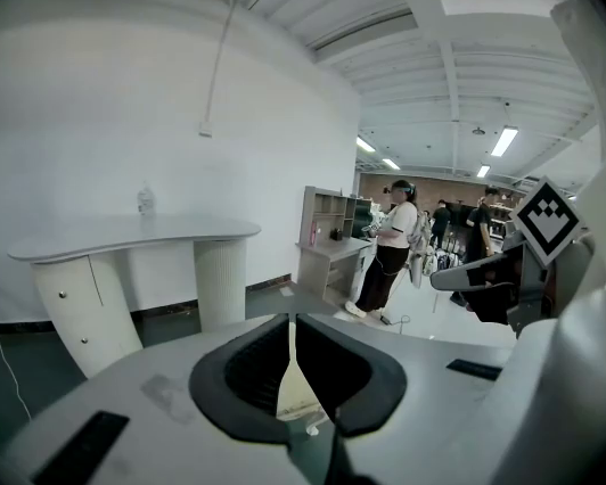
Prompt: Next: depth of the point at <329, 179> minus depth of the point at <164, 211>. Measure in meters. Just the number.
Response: 1.04

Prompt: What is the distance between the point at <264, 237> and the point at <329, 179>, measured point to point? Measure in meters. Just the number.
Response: 1.02

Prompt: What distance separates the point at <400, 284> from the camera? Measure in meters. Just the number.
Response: 2.62

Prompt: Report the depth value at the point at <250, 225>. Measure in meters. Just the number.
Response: 0.87

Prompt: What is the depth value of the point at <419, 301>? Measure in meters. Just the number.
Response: 2.15

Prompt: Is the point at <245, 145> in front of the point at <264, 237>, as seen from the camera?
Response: yes

